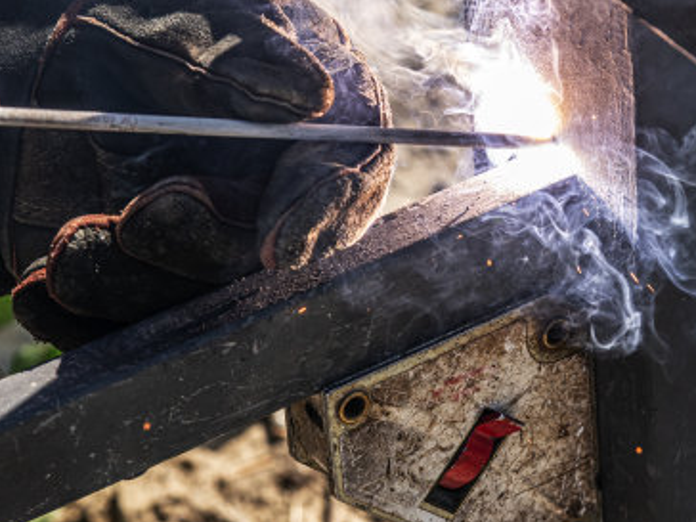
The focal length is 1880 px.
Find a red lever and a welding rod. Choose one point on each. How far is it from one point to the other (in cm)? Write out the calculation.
Red lever: at (478, 450), depth ≈ 70.6 cm
Welding rod: at (253, 130), depth ≈ 62.2 cm
Offset in the image plane ≈ 14.3 cm
Depth offset = 70.6 - 62.2 = 8.4 cm
Total distance = √(offset in the image plane² + depth offset²) = √(14.3² + 8.4²) = 16.6 cm
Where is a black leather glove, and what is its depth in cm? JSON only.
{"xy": [130, 188], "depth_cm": 67.7}
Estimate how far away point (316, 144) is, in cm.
64.7
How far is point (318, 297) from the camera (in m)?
0.642
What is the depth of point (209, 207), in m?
0.630
